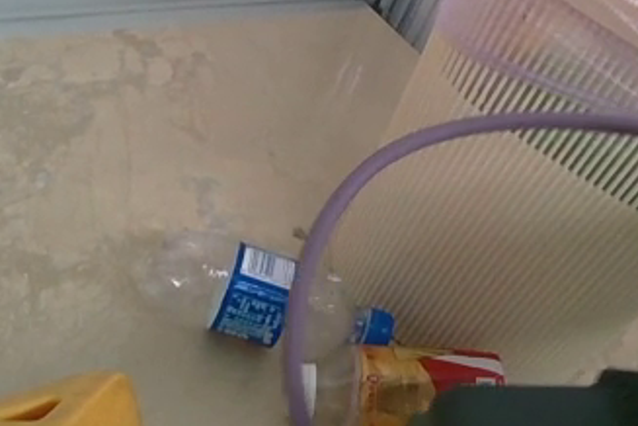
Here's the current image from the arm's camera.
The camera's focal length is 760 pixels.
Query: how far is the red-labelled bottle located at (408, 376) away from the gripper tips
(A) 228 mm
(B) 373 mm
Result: B
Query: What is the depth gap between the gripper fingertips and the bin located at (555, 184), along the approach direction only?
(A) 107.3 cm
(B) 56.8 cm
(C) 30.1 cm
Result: C
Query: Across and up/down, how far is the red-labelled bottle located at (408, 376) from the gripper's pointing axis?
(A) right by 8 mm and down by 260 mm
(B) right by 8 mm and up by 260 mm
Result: A
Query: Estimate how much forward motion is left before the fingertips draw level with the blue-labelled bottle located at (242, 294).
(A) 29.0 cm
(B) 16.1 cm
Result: A
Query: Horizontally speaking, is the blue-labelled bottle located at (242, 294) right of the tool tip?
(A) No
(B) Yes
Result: A
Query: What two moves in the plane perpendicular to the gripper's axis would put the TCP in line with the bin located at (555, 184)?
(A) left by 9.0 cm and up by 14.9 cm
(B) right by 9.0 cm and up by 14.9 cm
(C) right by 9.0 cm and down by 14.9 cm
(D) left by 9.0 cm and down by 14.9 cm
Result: C
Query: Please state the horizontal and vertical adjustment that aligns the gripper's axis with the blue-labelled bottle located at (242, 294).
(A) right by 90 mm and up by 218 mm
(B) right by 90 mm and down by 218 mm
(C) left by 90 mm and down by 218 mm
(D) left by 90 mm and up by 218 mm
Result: C
